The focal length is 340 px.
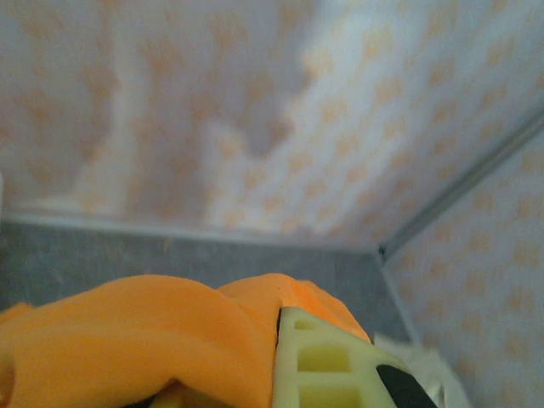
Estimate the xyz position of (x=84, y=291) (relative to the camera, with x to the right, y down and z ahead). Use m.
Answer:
(-0.300, 0.141, 0.543)

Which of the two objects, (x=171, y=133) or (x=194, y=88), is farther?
(x=171, y=133)

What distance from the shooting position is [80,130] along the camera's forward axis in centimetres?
50.5

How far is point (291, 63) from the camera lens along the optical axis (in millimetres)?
491

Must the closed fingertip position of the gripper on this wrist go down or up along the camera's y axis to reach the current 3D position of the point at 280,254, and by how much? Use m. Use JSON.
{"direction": "down", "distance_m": 0.081}

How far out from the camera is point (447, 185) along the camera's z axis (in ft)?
2.631

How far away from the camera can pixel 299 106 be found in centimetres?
55.2

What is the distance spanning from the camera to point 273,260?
0.755 meters

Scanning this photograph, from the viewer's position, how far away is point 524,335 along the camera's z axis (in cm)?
64.7

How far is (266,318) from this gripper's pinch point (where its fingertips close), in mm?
11

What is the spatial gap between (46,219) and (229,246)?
0.348 m

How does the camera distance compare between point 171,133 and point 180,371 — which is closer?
point 180,371

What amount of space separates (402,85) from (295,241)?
0.422 metres

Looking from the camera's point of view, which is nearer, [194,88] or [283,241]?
[194,88]

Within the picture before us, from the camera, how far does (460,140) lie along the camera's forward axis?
0.690 m

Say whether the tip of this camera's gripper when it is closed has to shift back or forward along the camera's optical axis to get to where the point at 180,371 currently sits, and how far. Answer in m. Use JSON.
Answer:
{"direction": "back", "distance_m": 0.031}

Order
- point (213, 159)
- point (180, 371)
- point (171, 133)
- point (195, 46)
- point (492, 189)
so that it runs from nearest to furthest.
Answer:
point (180, 371), point (195, 46), point (171, 133), point (213, 159), point (492, 189)

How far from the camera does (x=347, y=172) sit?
70.2cm

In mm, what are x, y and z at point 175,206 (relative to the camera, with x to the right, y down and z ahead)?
(-187, 3, 676)

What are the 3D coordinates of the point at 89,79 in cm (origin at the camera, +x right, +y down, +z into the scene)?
(-24.2, -17.0, 45.0)

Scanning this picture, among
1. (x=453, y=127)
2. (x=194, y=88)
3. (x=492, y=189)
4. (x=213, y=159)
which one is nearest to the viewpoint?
(x=194, y=88)

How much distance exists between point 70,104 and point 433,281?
86.0 centimetres

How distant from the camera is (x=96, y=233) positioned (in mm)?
618

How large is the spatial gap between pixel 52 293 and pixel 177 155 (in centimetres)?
29.5

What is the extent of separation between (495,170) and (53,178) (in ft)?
2.903

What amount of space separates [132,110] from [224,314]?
0.494 meters

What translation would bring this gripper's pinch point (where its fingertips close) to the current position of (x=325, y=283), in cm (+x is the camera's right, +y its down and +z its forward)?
(13.1, 14.7, 67.9)
